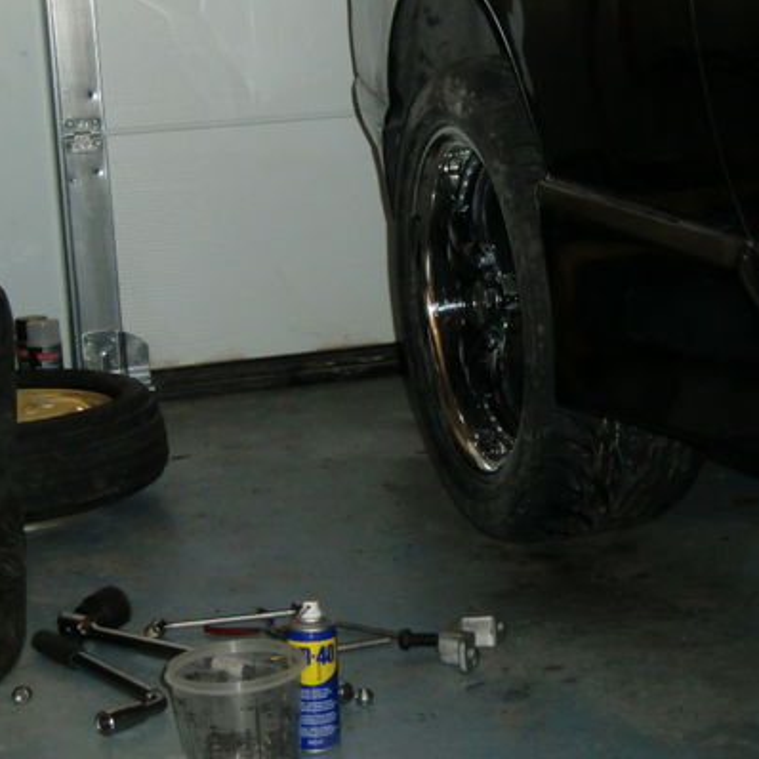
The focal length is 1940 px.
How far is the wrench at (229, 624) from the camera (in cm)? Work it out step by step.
Opposite edges: (144, 630), (294, 616)
Actual span parallel to the image plane ≈ 18.7 cm
Span in the image = √((294 − 144)² + (630 − 616)²) = 151 px
Distance = focal length × actual span ÷ span in the image = 1940 × 18.7 ÷ 151 = 240.3 cm
